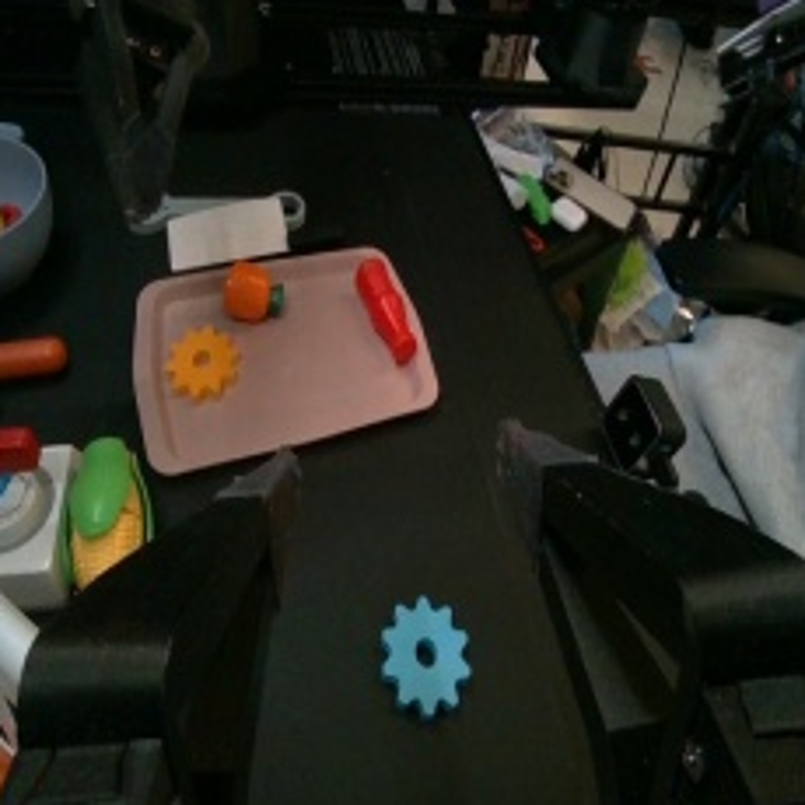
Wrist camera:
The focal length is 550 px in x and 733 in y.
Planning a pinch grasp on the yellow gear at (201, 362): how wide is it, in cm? 5.3 centimeters
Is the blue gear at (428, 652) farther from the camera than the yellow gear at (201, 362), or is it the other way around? the yellow gear
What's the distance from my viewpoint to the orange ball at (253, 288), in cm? 45.2 centimeters
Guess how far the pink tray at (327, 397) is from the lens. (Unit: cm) 43.4 centimeters
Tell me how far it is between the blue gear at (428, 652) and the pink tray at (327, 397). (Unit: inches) 6.6 inches
